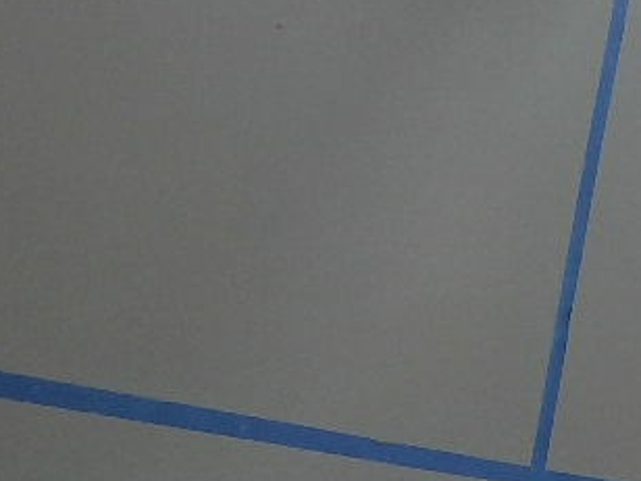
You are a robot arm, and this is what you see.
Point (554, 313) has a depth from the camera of 50.3 cm.
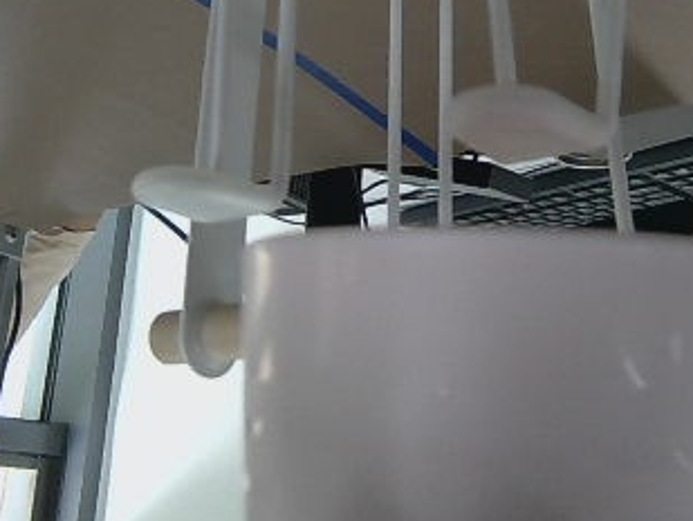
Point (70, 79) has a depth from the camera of 53.7 cm.
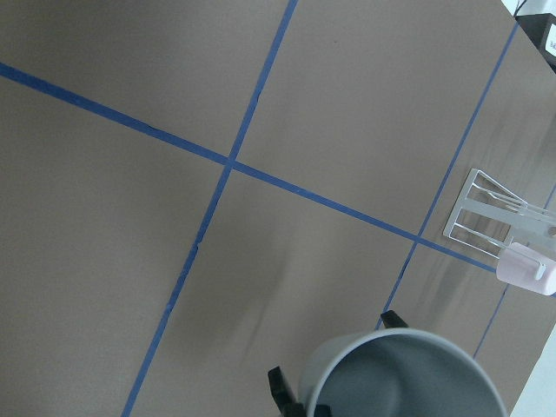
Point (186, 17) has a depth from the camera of 39.4 cm.
